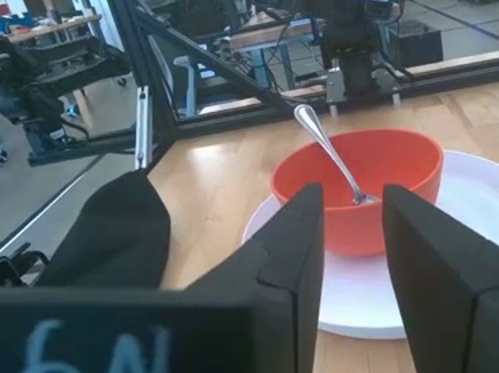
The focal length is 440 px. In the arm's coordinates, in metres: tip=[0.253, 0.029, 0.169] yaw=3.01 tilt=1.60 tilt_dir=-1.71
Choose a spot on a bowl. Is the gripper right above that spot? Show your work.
Bowl: pixel (392, 156)
Spot straight below the gripper: below the image
Gap right in the image ≈ 0.050 m
Gap up in the image ≈ 0.301 m
Image right, in the arm's axes = (cos(yaw), sin(yaw)) = (cos(3.01), sin(3.01)) = (-0.991, 0.131)
Image up, in the arm's axes = (-sin(yaw), cos(yaw)) = (-0.131, -0.991)
Move = gap right × image right + gap up × image up = 0.050 × (-0.991, 0.131) + 0.301 × (-0.131, -0.991) = (-0.089, -0.292) m
Goal = tip + move = (0.253, 0.029) + (-0.089, -0.292) = (0.164, -0.263) m
Length of the move = √((-0.089)² + (-0.292)²) = 0.305 m
Lined up (within 0.02 m)? 0.305 ≥ 0.02, so no
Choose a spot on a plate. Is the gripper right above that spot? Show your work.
Plate: pixel (492, 201)
Spot straight below the gripper: below the image
Gap right in the image ≈ 0.131 m
Gap up in the image ≈ 0.268 m
Image right, in the arm's axes = (cos(yaw), sin(yaw)) = (cos(3.01), sin(3.01)) = (-0.991, 0.131)
Image up, in the arm's axes = (-sin(yaw), cos(yaw)) = (-0.131, -0.991)
Move = gap right × image right + gap up × image up = 0.131 × (-0.991, 0.131) + 0.268 × (-0.131, -0.991) = (-0.165, -0.248) m
Goal = tip + move = (0.253, 0.029) + (-0.165, -0.248) = (0.088, -0.219) m
Length of the move = √((-0.165)² + (-0.248)²) = 0.298 m
Lined up (within 0.02 m)? 0.298 ≥ 0.02, so no
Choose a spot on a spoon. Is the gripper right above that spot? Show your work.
Spoon: pixel (303, 112)
Spot straight below the gripper: below the image
Gap right in the image ≈ -0.028 m
Gap up in the image ≈ 0.332 m
Image right, in the arm's axes = (cos(yaw), sin(yaw)) = (cos(3.01), sin(3.01)) = (-0.991, 0.131)
Image up, in the arm's axes = (-sin(yaw), cos(yaw)) = (-0.131, -0.991)
Move = gap right × image right + gap up × image up = -0.028 × (-0.991, 0.131) + 0.332 × (-0.131, -0.991) = (-0.016, -0.333) m
Goal = tip + move = (0.253, 0.029) + (-0.016, -0.333) = (0.237, -0.304) m
Length of the move = √((-0.016)² + (-0.333)²) = 0.333 m
Lined up (within 0.02 m)? 0.333 ≥ 0.02, so no
